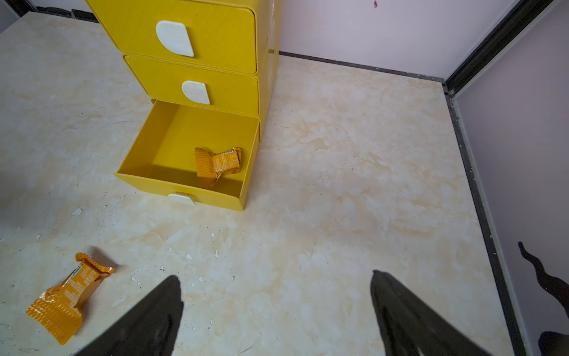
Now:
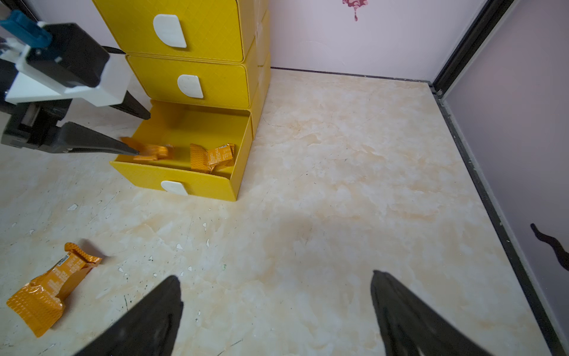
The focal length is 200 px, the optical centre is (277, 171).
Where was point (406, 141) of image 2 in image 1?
[413, 151]
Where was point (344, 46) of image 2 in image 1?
[359, 35]
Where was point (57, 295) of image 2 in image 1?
[75, 306]
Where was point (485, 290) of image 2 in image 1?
[469, 305]
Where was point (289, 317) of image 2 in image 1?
[294, 327]
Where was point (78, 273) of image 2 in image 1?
[92, 284]
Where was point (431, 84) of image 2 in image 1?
[444, 83]
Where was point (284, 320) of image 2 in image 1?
[289, 330]
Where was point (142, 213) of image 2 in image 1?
[150, 220]
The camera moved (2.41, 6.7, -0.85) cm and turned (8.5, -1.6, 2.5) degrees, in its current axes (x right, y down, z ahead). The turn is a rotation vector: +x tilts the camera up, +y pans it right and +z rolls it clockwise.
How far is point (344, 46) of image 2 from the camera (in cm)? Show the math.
Match in image 1: (359, 35)
Lens distortion: small, but non-square pixels can throw off triangulation
Estimated depth ≈ 53.8 cm
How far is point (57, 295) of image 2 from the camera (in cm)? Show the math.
Match in image 1: (75, 306)
Lens distortion: small, but non-square pixels can throw off triangulation
Estimated depth ≈ 24.4 cm
